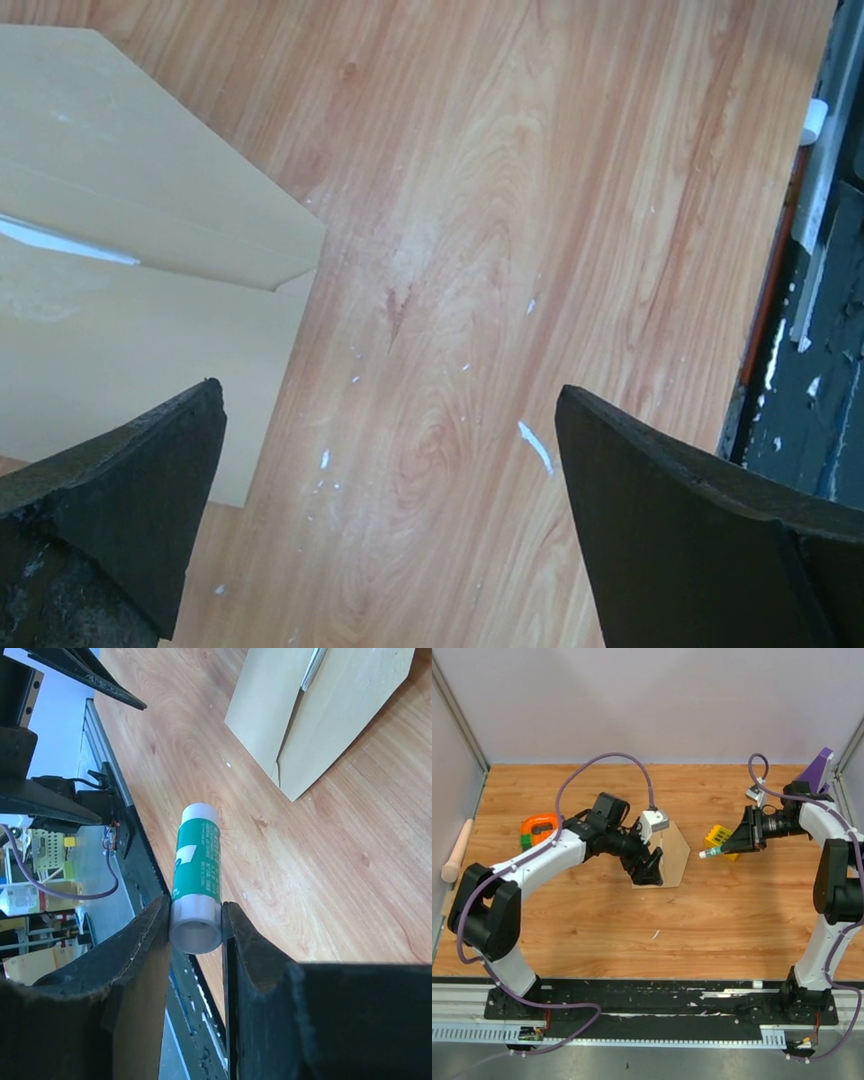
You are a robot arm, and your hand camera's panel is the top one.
Q1. Is the letter located at <14, 225> sitting left or right of the fingertips?
A1. left

